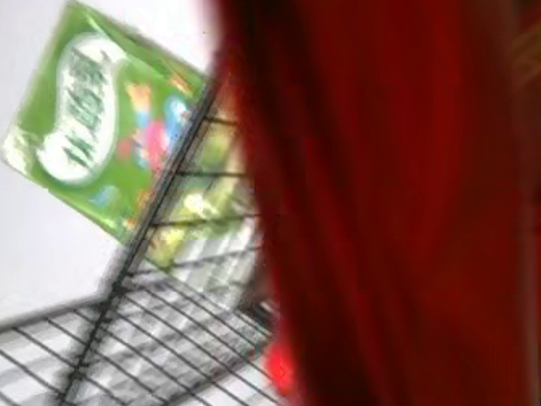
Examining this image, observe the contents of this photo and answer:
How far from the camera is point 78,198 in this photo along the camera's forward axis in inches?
32.05

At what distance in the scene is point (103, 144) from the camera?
80.3 cm

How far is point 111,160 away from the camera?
79.6 centimetres

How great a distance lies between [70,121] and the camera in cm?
82.1

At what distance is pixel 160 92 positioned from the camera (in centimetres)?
77.2

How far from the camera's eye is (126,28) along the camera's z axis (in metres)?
0.791
